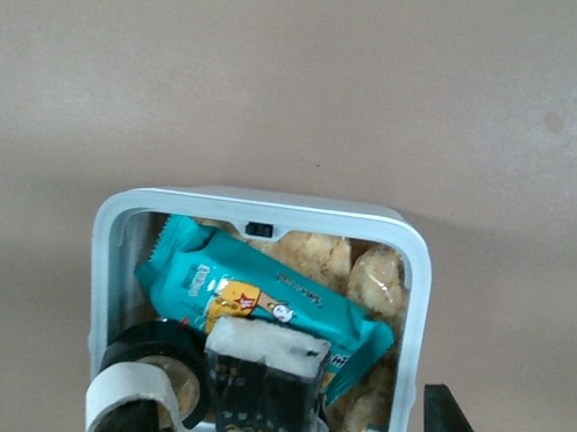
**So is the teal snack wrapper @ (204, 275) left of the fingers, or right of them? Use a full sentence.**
In the photo, the teal snack wrapper @ (204, 275) is found to the left of the gripper.

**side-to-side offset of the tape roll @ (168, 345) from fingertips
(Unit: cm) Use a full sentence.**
The lateral offset of the tape roll @ (168, 345) from the gripper fingertips is 5.7 centimeters to the left.

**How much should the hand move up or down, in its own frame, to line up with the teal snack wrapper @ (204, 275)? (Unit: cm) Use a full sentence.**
The TCP, moving up or down in the end effector's frame to center on the teal snack wrapper @ (204, 275), needs to go 3.5 centimeters up.

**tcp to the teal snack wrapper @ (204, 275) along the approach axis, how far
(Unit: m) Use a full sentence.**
The remaining forward travel before the fingers are even with the teal snack wrapper @ (204, 275) is 0.043 meters.

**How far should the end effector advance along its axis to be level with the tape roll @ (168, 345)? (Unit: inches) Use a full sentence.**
Projected onto the approach axis, the distance from the fingertips to the tape roll @ (168, 345) comes to 1.4 inches.

